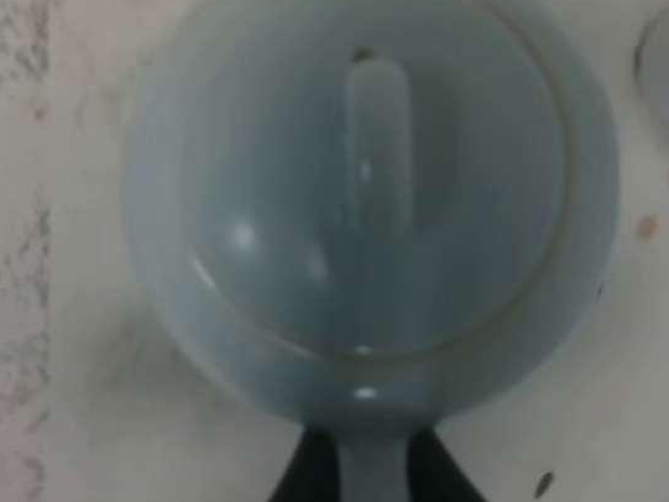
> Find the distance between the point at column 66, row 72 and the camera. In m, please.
0.178
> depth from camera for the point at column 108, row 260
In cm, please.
19.8
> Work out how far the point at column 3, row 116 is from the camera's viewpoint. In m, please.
0.176
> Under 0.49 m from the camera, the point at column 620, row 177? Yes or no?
Yes.
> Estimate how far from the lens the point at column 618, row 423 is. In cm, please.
31.3
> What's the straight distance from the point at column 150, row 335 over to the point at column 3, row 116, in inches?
2.7
